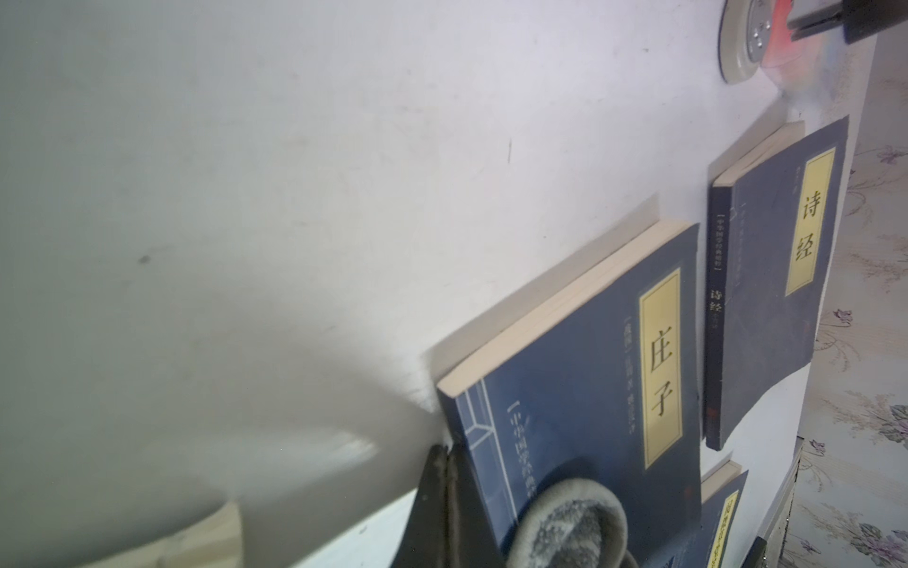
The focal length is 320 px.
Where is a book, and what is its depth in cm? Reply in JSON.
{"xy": [773, 196], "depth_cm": 18.0}
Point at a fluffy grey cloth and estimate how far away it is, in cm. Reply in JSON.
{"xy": [572, 531], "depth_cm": 12.1}
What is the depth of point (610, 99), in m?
0.106
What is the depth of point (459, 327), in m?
0.090
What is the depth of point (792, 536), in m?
0.614
